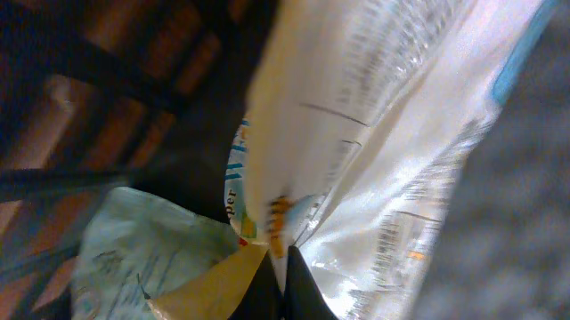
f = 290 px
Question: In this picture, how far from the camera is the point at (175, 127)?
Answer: roughly 0.127 metres

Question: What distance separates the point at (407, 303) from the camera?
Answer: roughly 0.143 metres

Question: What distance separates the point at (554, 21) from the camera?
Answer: roughly 0.130 metres

